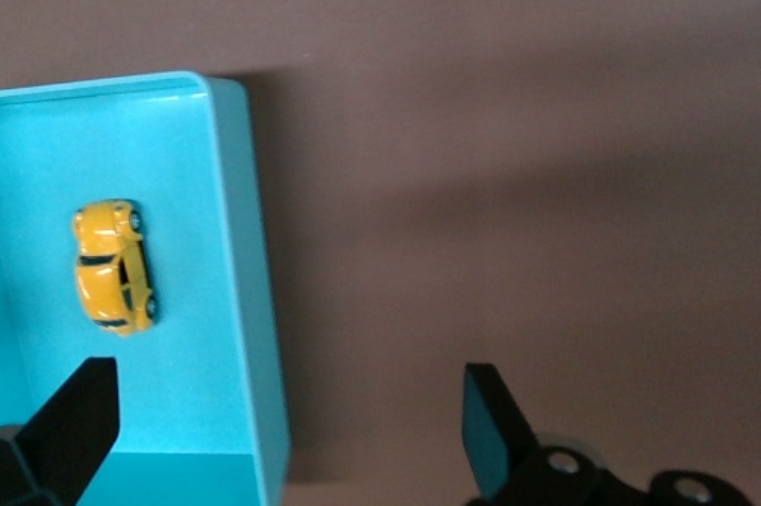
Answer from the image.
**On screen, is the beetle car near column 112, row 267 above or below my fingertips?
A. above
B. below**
A.

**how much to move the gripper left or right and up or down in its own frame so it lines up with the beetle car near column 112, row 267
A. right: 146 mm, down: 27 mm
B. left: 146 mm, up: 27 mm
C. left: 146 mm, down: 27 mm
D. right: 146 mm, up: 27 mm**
C.

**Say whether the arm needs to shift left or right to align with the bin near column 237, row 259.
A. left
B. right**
A.

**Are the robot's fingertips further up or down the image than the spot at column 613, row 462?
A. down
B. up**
B.

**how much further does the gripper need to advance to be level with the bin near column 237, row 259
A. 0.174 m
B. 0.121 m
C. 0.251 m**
A.

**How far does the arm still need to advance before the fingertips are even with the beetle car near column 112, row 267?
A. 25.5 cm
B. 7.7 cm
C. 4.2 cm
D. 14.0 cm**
A.

